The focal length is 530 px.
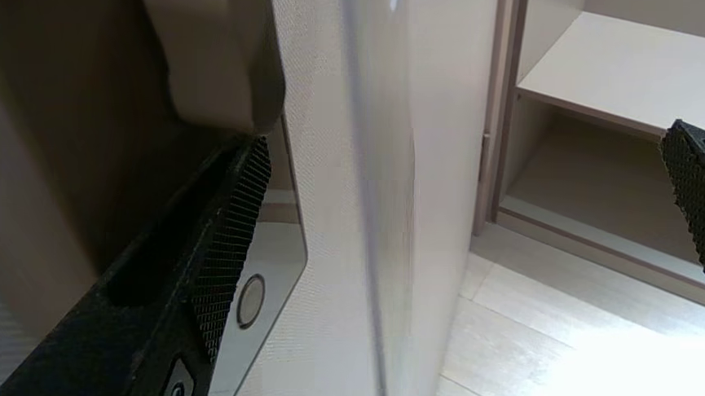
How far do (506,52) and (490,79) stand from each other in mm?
57

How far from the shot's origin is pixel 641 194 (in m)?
1.376

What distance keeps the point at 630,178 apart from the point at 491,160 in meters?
0.558

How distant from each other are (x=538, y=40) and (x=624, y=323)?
2.088 feet

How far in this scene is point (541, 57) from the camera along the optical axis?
1.152 metres

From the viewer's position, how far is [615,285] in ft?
3.841

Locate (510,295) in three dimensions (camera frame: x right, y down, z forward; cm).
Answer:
(35.0, 21.5, 115.8)

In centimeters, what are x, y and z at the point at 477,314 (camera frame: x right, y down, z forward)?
(26.6, 24.8, 112.4)

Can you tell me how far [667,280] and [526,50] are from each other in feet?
2.050

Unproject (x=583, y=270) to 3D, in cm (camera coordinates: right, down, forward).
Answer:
(53.7, 17.1, 119.8)

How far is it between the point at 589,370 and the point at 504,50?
0.648 m

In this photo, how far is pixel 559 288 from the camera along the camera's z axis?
116.6 cm

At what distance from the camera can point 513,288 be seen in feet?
3.834

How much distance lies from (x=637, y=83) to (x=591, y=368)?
0.597 meters

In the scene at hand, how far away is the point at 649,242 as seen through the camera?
1.233 meters

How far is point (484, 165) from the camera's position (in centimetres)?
112.3

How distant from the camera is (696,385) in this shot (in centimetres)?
101.1

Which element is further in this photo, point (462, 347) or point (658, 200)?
point (658, 200)

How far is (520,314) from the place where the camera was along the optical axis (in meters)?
1.118

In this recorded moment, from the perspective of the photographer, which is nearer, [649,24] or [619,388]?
[619,388]

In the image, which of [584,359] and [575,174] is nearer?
[584,359]
